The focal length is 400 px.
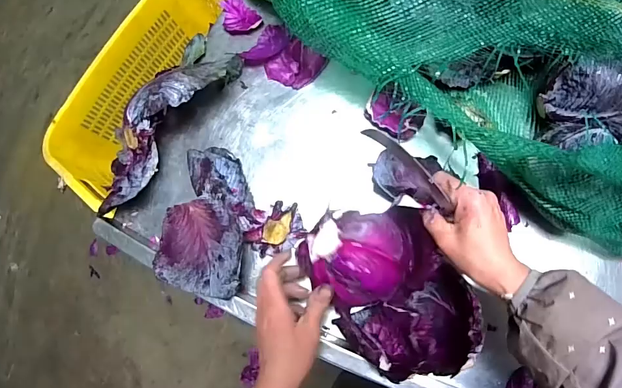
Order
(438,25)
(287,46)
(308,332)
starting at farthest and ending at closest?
1. (287,46)
2. (438,25)
3. (308,332)

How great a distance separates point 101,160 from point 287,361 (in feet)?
2.703

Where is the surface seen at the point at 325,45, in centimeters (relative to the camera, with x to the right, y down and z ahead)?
(1.5, -16.4, 42.1)

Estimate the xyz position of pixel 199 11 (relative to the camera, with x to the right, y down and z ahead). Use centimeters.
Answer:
(-33.0, -54.6, 106.9)

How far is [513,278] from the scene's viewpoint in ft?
0.986

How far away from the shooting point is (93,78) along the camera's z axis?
845 mm

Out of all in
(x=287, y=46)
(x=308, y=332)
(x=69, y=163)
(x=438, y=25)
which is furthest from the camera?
(x=69, y=163)

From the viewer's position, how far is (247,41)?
548 millimetres

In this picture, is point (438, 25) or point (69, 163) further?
point (69, 163)

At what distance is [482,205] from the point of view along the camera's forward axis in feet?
1.049

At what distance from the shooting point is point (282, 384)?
1.074ft

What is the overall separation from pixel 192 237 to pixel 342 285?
0.209 metres

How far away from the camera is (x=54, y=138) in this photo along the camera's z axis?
825 mm

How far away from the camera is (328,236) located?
0.380 metres

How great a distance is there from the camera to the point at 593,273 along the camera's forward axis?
42.6 cm

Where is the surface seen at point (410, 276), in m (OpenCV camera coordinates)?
(0.102, 0.084, 0.397)

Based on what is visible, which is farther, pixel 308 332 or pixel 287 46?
pixel 287 46

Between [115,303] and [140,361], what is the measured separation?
233 millimetres

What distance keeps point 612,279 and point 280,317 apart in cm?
43.8

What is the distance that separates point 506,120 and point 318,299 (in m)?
0.338

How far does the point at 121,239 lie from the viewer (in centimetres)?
47.9

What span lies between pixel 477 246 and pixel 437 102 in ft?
0.543
